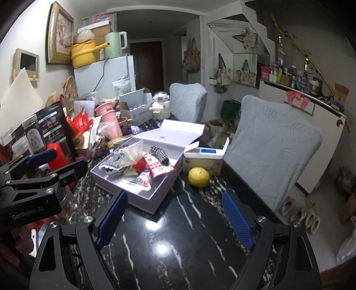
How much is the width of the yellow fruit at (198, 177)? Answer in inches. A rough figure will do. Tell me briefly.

Close to 2 inches.

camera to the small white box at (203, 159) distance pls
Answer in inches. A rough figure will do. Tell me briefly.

Estimated at 15 inches.

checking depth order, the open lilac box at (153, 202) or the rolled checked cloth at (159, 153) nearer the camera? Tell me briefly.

The open lilac box.

